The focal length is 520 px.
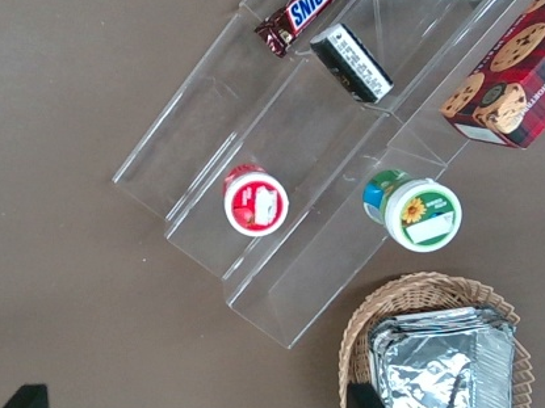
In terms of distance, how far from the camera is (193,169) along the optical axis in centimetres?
58.0

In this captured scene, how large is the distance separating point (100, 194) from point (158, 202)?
6.5cm

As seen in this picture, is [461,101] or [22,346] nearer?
[461,101]

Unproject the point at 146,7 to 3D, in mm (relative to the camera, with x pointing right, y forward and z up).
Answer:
(-131, 535, 204)

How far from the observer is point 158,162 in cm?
57.2

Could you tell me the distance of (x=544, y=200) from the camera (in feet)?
2.103

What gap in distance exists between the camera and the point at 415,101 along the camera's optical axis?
548 millimetres

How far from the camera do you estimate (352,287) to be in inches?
25.08

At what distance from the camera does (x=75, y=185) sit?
56.5 centimetres

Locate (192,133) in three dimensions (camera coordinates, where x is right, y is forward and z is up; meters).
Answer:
(-0.088, 0.569, 0.078)

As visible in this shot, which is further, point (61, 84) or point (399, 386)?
point (399, 386)

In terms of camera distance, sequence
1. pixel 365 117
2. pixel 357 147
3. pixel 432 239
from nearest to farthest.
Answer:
1. pixel 432 239
2. pixel 357 147
3. pixel 365 117

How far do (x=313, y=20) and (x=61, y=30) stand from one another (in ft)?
0.850

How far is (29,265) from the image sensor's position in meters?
0.578

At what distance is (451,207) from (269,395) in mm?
384

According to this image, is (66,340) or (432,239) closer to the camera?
(432,239)

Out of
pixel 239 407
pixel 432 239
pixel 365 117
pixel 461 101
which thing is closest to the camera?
pixel 432 239

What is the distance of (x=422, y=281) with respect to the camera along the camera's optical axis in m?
0.606

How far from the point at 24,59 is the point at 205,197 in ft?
0.782

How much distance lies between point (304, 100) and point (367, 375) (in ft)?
1.117

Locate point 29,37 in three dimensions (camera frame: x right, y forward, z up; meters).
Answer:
(-0.251, 0.526, 0.173)

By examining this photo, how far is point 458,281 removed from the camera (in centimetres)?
60.6

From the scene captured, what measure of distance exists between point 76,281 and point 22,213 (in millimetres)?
98
